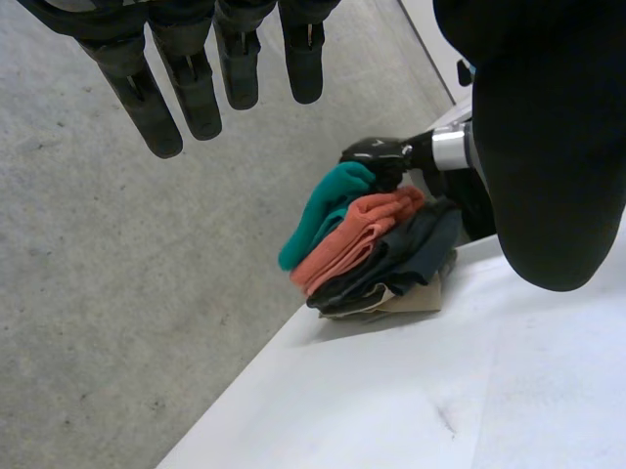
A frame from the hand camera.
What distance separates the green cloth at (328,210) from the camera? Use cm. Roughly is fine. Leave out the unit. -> 60
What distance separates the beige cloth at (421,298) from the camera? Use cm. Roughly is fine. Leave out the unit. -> 55
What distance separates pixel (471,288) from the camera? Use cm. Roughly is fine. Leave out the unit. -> 56
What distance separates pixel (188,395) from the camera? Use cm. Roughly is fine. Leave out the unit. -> 71
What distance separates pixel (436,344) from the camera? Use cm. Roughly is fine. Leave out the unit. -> 49
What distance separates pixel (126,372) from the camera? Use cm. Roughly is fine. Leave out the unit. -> 65
